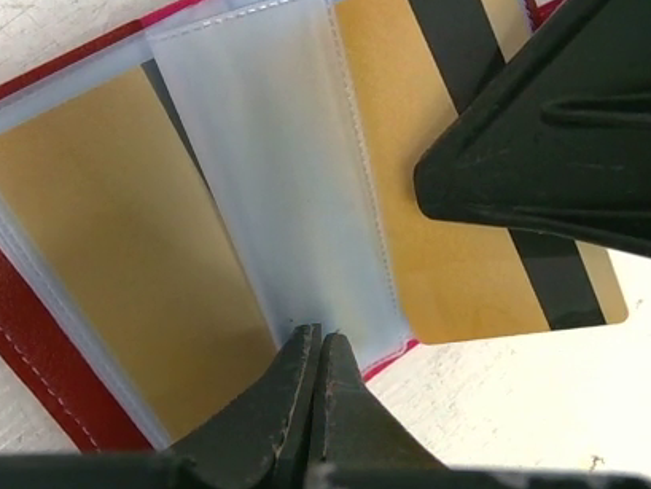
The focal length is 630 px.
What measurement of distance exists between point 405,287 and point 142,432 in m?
0.069

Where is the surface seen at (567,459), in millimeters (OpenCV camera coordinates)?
(85, 76, 214)

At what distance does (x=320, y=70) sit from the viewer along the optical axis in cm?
13.8

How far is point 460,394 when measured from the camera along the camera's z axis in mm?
187

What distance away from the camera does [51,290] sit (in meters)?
0.125

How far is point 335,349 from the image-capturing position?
0.126 meters

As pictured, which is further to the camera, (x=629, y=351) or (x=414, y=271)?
(x=629, y=351)

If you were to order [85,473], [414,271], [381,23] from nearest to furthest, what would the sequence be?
[85,473]
[381,23]
[414,271]

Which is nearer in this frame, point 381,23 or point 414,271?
point 381,23

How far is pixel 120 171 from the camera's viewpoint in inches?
4.95

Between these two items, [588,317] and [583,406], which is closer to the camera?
[588,317]

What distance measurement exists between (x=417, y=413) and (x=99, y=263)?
0.100 metres

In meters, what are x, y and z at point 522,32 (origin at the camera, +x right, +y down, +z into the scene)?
(0.035, -0.038, 0.112)

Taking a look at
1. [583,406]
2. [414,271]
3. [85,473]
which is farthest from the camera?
[583,406]

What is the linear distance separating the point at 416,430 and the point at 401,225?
0.229 ft

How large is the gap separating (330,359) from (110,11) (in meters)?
0.082

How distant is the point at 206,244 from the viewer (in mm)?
136

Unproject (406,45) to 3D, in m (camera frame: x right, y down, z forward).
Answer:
(0.016, -0.038, 0.122)

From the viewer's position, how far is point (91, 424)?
5.27 inches

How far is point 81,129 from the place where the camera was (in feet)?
0.399

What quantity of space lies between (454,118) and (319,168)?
0.107ft

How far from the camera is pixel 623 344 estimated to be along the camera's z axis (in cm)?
22.0
